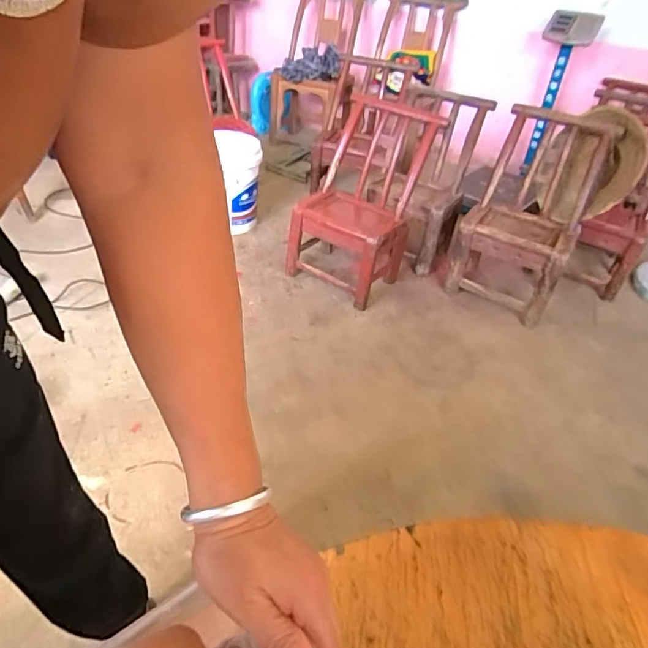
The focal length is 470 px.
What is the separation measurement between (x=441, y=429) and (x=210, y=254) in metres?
1.221

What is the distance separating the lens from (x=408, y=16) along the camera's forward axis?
96.37 inches

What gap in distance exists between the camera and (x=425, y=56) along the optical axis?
2.390m

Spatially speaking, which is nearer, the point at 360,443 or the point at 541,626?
the point at 541,626

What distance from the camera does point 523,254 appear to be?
1586 mm

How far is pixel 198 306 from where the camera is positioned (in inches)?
11.50

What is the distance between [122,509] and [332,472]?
0.513 metres

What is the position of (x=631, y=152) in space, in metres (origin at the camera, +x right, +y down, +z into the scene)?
(0.947, -0.530, 1.456)

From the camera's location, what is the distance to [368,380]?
4.945ft

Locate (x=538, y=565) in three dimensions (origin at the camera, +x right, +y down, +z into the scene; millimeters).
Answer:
(203, 229, 447)

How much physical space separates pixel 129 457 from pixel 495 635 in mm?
1036

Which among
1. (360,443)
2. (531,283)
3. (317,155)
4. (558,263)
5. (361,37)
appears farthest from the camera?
(361,37)

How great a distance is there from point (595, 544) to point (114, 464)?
1074mm

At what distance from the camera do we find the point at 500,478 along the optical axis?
1227mm

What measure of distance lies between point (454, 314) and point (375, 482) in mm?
783

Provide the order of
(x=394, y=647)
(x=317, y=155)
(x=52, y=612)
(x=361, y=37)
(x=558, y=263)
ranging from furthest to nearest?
1. (x=361, y=37)
2. (x=317, y=155)
3. (x=558, y=263)
4. (x=52, y=612)
5. (x=394, y=647)

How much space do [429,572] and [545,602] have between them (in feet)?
0.337

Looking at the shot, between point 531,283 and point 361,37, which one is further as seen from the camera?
point 361,37

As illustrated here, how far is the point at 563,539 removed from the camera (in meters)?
0.468

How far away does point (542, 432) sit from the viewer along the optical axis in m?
1.369

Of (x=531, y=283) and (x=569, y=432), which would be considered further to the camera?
(x=531, y=283)

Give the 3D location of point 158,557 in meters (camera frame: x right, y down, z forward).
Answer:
(-0.364, 0.513, 1.037)

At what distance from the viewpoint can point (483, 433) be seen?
1.353 meters
